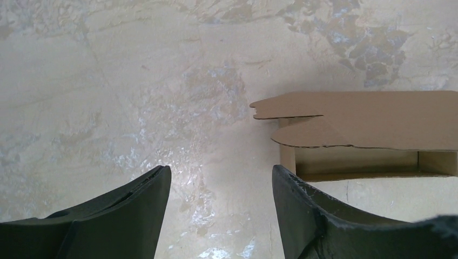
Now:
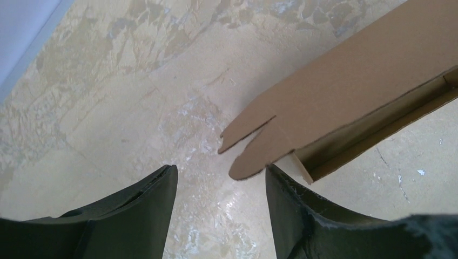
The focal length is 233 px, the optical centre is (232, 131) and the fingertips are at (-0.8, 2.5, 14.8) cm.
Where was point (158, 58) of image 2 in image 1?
[216, 15]
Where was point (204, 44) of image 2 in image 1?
[262, 29]
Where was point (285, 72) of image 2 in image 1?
[313, 89]
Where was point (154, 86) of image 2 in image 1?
[199, 36]
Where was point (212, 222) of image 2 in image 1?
[187, 178]
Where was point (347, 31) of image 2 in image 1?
[374, 86]
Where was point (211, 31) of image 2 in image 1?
[273, 21]
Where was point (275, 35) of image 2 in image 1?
[320, 57]
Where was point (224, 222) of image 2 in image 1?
[198, 183]
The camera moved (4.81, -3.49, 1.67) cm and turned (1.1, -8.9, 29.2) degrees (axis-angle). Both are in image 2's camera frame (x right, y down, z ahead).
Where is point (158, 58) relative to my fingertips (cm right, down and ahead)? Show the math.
Same point in image 1: (216, 15)
Lens distortion: small
Without the rotation = (216, 15) rotated by (-1.1, 8.9, -29.2) degrees = (199, 35)
Parallax in x = 199 − 158 = 41 px
Pixels from centre = 199 − 232 = -33 px
Depth = (focal length × move right − pixels from centre × move ahead) ÷ parallax = (233 × 4.81 − (-33) × 1.67) ÷ 41 = (1120.73 − (-55.11)) ÷ 41 = 1175.84 ÷ 41 = 28.7 cm
Right of the camera = (x − centre x) × depth ÷ focal length = (158 − 232) × 28.7 ÷ 233 = -9.1 cm
Down from the camera = (y − centre y) × depth ÷ focal length = (58 − 131) × 28.7 ÷ 233 = -9.0 cm
From the fingertips = (right, down, depth) − fingertips = (-9.1, -9.0, 28.7) − (-0.8, 2.5, 14.8) = (-8.3, -11.5, 13.9) cm
Between the fingers? no
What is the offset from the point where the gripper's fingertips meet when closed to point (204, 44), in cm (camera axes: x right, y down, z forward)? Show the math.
Same point in image 1: (262, 29)
Lens distortion: small
Without the rotation = (262, 29) rotated by (-1.1, 8.9, -29.2) degrees = (244, 22)
Parallax in x = 244 − 204 = 40 px
Pixels from centre = 244 − 232 = 12 px
Depth = (focal length × move right − pixels from centre × move ahead) ÷ parallax = (233 × 4.81 − 12 × 1.67) ÷ 40 = (1120.73 − 20.04) ÷ 40 = 1100.69 ÷ 40 = 27.5 cm
Right of the camera = (x − centre x) × depth ÷ focal length = (204 − 232) × 27.5 ÷ 233 = -3.3 cm
Down from the camera = (y − centre y) × depth ÷ focal length = (44 − 131) × 27.5 ÷ 233 = -10.3 cm
From the fingertips = (right, down, depth) − fingertips = (-3.3, -10.3, 27.5) − (-0.8, 2.5, 14.8) = (-2.5, -12.8, 12.7) cm
Between the fingers? no
